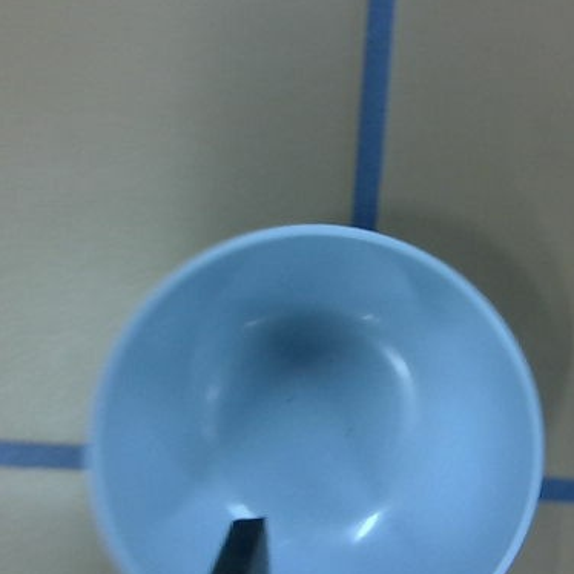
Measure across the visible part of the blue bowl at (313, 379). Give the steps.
Real size ~ 13.6 cm
Edges: (91, 441), (542, 441)
Size in pixels = 542 - 91 = 451 px
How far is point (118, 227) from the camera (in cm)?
26.3
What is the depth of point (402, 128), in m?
0.26
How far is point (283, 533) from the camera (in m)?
0.26
